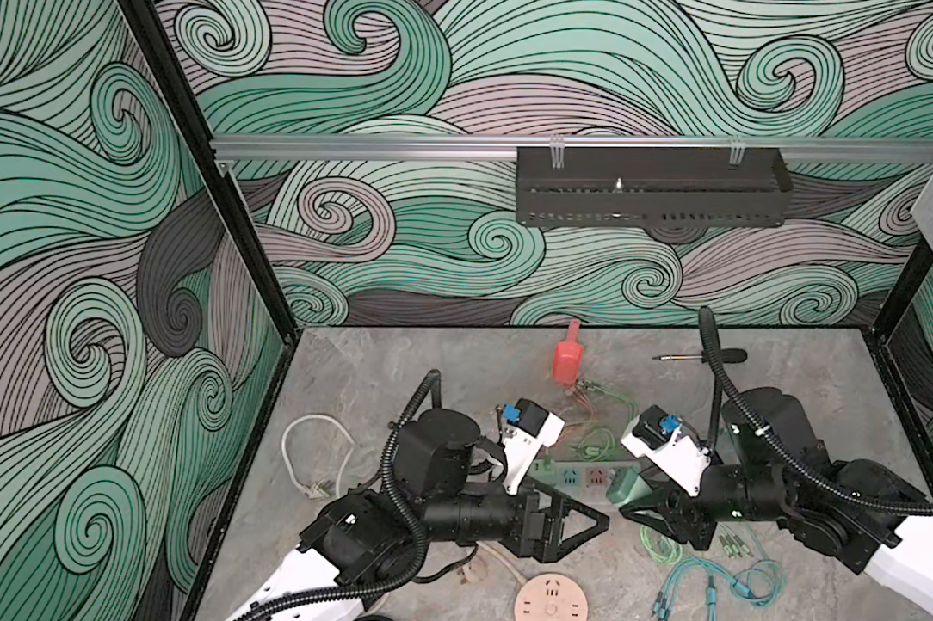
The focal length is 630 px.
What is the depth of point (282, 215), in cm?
108.2
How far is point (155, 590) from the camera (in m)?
0.874
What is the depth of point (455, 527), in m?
0.582
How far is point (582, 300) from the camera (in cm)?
122.6
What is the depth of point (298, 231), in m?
1.111
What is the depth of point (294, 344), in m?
1.223
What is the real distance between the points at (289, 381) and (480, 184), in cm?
50.8
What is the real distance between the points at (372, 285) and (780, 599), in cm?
88.6
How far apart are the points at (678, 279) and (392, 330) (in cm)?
56.9
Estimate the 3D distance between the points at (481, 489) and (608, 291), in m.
0.696
